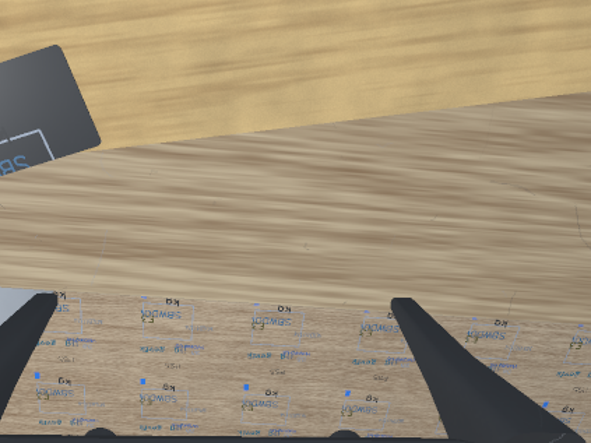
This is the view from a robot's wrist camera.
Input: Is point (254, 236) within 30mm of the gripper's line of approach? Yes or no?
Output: No.
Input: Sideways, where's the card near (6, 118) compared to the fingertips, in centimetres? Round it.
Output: 11cm left.
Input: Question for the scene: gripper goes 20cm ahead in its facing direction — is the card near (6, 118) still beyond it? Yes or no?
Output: No.
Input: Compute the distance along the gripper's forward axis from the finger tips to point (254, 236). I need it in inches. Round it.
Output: 5in.
